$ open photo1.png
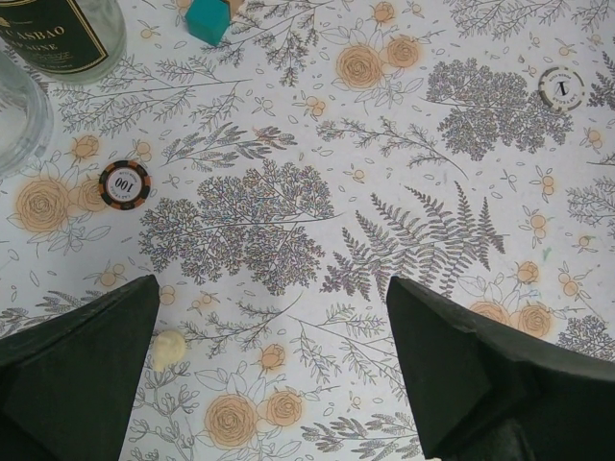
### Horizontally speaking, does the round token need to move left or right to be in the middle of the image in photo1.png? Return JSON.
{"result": "left"}

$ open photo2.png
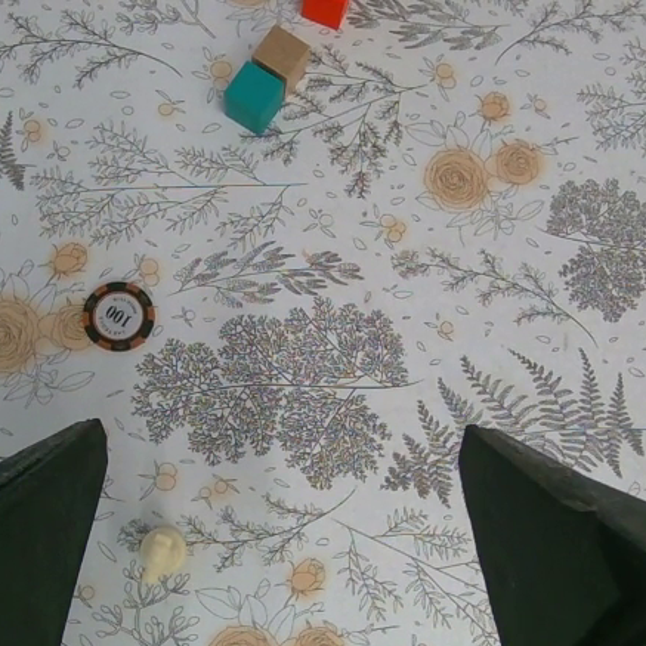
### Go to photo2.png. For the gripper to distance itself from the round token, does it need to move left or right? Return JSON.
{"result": "right"}

